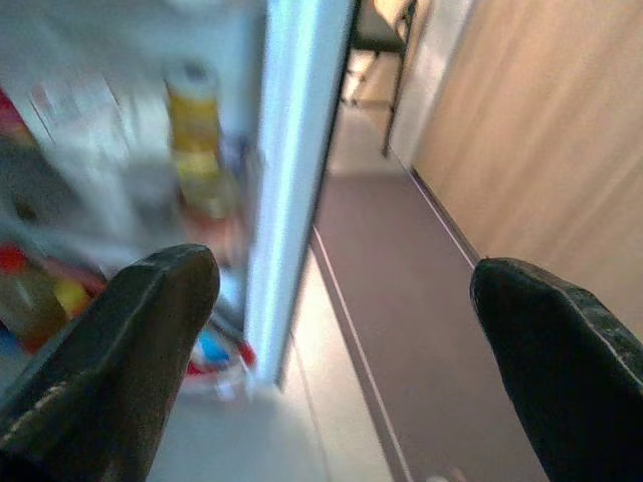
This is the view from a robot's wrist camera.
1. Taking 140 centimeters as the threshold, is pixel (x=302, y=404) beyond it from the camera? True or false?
False.
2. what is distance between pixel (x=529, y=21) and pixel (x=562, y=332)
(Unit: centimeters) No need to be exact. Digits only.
119
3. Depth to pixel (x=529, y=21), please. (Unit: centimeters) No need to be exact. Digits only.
101
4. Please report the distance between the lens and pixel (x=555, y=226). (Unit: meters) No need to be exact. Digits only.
1.01
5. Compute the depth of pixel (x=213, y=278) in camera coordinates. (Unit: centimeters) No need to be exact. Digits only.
10
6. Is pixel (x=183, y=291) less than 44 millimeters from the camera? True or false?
False.
